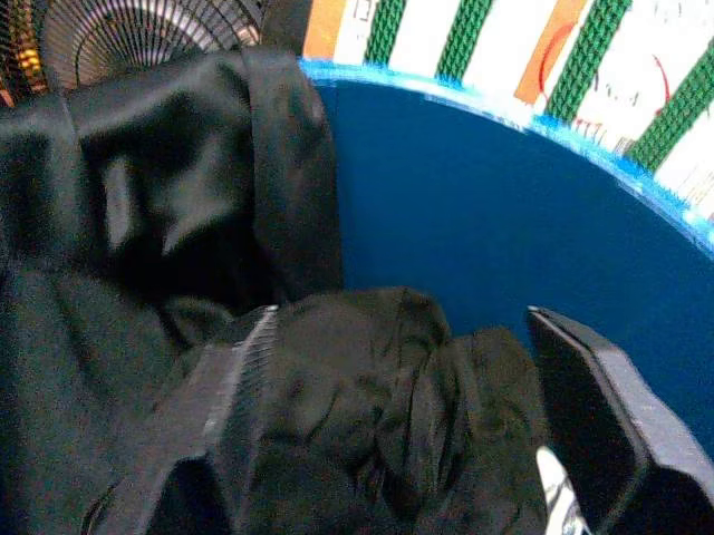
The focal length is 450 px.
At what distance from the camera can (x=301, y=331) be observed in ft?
0.732

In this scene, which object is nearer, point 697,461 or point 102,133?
point 697,461

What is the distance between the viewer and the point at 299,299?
0.789 ft

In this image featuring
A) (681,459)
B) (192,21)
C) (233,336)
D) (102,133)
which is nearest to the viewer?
(681,459)

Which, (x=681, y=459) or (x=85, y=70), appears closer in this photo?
(x=681, y=459)

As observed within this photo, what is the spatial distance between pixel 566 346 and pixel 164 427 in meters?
0.076

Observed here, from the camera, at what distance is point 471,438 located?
204 mm

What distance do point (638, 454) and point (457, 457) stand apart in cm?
14.5

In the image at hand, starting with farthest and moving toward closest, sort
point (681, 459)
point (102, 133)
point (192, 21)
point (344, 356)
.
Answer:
point (192, 21), point (344, 356), point (102, 133), point (681, 459)

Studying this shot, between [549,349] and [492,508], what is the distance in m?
0.119

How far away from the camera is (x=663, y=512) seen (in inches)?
2.66

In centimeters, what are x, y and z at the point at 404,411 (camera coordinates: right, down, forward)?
(2.2, 6.8, 20.7)

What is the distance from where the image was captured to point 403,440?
0.651ft

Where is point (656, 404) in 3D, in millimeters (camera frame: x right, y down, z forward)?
(50, 23, 75)

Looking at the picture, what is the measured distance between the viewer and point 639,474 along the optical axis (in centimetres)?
6.7

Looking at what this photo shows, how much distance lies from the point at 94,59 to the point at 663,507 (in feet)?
2.024

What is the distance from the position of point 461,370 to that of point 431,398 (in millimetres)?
23

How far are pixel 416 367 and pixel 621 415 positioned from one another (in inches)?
6.29

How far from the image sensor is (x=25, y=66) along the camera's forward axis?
1.698 feet

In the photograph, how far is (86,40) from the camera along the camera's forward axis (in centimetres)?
49.5

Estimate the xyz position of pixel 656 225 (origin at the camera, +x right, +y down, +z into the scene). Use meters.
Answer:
(0.120, -0.015, 0.180)

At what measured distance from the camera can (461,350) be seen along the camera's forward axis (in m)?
0.235

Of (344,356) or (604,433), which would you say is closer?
(604,433)
